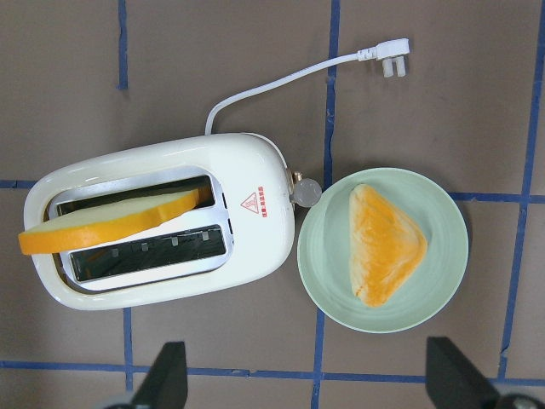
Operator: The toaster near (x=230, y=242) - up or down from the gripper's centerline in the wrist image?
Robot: up
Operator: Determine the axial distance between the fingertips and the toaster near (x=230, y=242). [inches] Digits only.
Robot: 6.6
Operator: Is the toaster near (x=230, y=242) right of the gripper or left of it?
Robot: left
